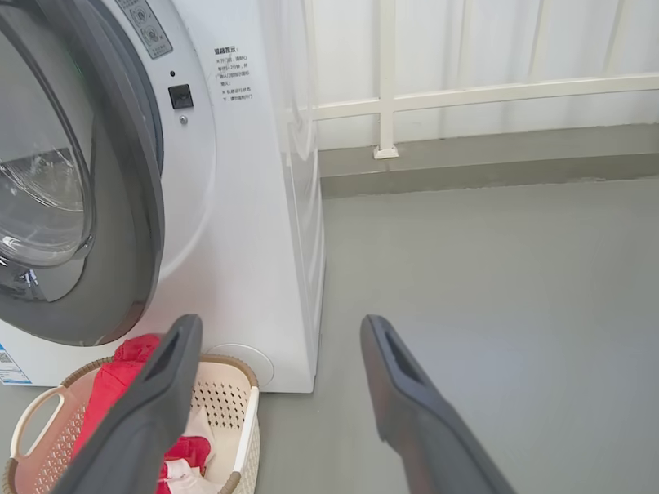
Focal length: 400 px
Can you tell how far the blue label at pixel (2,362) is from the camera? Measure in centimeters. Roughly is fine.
56 cm
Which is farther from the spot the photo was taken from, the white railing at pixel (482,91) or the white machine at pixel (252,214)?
the white railing
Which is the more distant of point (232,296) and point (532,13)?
point (532,13)
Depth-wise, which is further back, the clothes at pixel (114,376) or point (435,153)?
point (435,153)
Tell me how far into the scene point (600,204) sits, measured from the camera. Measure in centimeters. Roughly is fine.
101 cm
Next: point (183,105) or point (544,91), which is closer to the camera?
point (183,105)
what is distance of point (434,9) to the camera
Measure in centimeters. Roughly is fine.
99 cm
